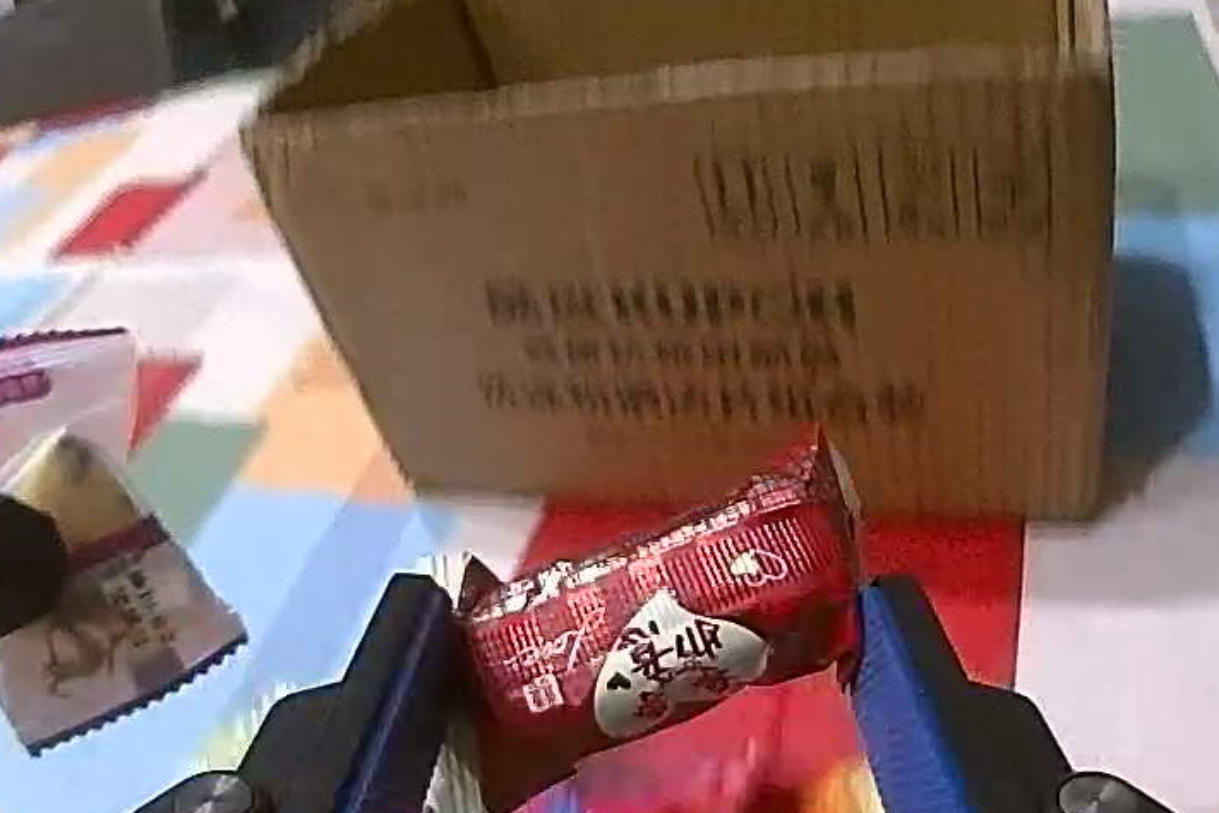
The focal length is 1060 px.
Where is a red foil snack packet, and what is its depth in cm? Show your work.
Pixel: (612, 645)
Edge pixels: (487, 709), (858, 531)
Apparent span = √((858 − 487)² + (709 − 531)²) = 411 px
Physical span ≈ 4.8 cm
Distance from the camera = focal length × physical span / apparent span = 1060 × 4.8 / 411 = 12.4 cm
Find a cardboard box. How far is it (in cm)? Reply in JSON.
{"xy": [631, 196], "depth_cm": 25.5}
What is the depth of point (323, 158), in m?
0.277
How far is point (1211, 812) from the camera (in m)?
0.211
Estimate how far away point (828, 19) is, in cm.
36.1
